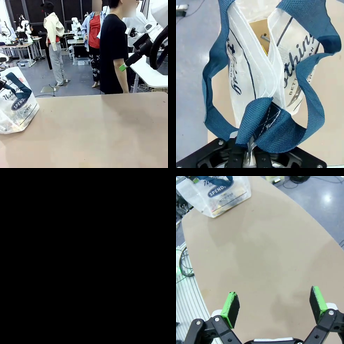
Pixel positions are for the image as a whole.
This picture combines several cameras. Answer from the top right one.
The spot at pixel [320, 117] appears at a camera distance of 8.9 centimetres.
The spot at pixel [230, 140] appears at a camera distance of 9.9 centimetres.
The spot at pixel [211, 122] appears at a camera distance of 11.3 centimetres.
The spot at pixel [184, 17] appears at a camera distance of 116.6 centimetres.
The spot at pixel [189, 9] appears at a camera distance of 114.4 centimetres.
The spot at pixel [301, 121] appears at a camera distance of 36.5 centimetres.
